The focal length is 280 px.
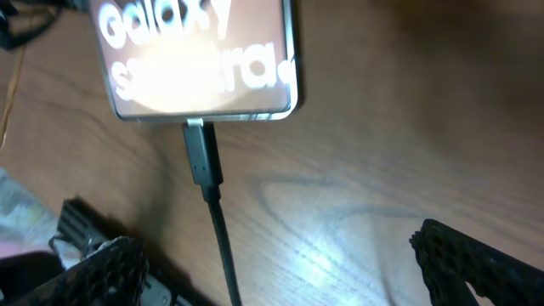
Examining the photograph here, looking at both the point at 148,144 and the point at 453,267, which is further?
the point at 148,144

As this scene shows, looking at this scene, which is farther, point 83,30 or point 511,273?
point 83,30

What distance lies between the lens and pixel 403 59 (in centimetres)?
26.0

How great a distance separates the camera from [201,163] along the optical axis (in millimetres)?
96

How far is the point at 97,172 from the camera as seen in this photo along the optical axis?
47.8 centimetres

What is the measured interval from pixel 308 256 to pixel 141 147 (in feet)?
0.980

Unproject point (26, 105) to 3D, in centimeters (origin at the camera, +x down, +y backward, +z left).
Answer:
(-10.5, -62.5, 55.5)

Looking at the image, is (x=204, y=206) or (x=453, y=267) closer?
(x=453, y=267)

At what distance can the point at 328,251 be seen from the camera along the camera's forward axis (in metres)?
0.282

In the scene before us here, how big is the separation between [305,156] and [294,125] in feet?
0.123

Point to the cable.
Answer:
(223, 246)

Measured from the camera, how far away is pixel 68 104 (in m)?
0.539

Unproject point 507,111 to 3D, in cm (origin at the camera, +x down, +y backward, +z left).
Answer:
(-3.2, -22.1, -19.3)

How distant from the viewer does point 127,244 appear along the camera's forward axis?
86mm

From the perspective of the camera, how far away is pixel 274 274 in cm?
31.0

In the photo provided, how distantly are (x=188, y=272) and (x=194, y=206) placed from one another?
0.088m

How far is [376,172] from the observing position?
26.5 cm

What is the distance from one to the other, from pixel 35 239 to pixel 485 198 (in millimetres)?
1058

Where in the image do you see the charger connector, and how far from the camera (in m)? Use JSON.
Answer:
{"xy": [201, 155], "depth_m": 0.095}
